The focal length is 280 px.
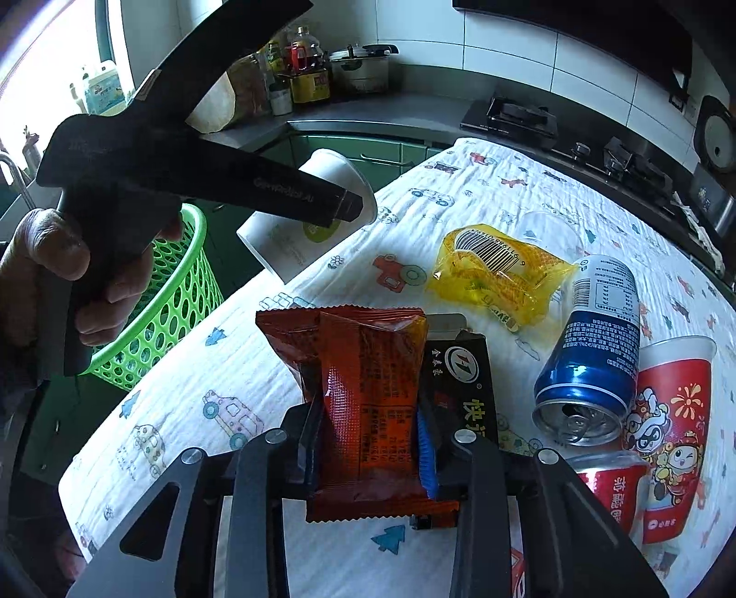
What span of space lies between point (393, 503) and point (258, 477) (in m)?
0.048

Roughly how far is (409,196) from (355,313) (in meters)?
0.228

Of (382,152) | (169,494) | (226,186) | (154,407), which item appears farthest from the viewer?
(382,152)

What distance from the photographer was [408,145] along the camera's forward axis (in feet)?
1.854

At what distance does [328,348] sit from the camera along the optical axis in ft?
0.326

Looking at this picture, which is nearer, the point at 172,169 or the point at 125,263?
the point at 172,169

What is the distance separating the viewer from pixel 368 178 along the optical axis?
2.231 ft

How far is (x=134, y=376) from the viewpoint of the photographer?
0.751 feet

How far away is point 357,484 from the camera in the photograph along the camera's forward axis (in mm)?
82

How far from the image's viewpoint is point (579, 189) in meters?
0.330

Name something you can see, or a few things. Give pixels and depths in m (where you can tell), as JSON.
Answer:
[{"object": "yellow wrapper", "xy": [497, 276], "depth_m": 0.150}, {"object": "red printed cup", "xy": [676, 442]}, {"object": "blue can", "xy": [594, 341], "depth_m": 0.105}, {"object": "black box", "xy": [460, 377], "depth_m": 0.148}, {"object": "red can", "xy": [612, 488]}, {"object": "red-brown snack wrapper", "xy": [364, 396], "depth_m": 0.093}]

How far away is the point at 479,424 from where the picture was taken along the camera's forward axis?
13.1cm

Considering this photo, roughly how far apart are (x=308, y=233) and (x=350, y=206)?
0.031 m

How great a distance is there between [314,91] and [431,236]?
0.773 metres

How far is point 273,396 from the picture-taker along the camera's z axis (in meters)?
0.168

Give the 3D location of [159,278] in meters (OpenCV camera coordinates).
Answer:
(-0.354, -0.058, 0.387)

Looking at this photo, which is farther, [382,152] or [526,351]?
[382,152]

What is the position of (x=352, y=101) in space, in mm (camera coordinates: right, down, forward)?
(-46, -666, 709)
